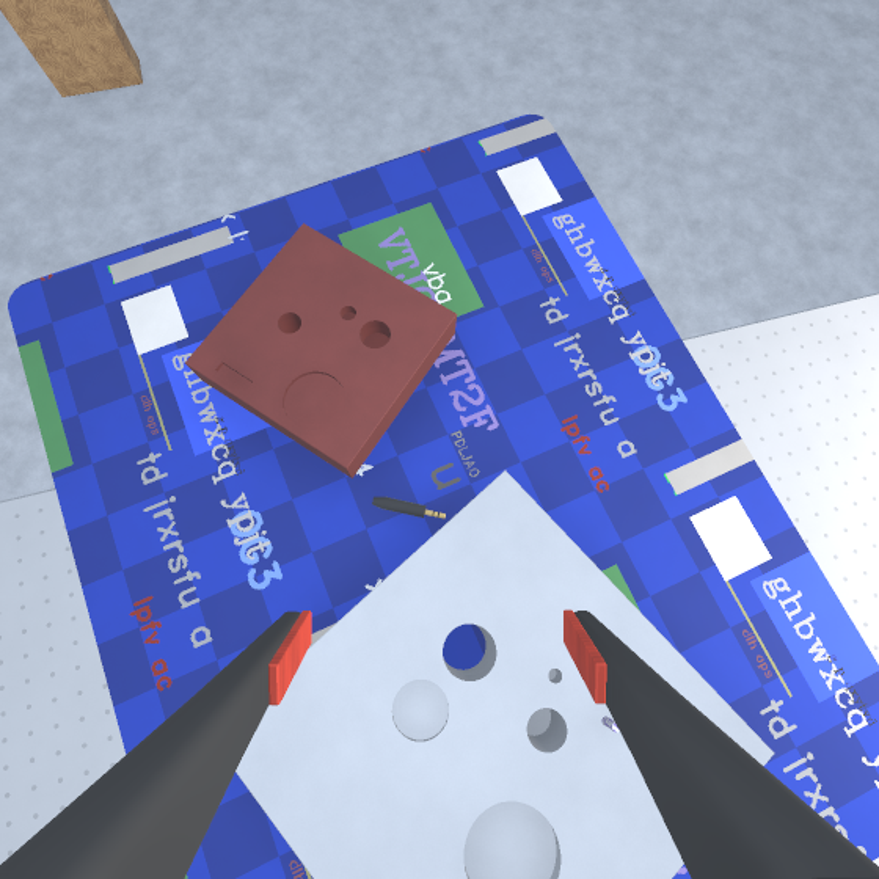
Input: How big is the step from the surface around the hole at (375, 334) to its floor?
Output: 1.8 cm
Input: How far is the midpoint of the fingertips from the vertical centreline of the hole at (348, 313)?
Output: 20.2 cm
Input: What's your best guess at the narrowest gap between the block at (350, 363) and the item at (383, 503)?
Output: 2.0 cm
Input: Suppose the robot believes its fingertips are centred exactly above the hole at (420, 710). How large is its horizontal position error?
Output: 4.8 cm
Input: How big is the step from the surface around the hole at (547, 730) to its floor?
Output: 3.8 cm
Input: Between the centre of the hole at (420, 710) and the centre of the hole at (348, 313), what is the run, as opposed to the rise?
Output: 24.8 cm
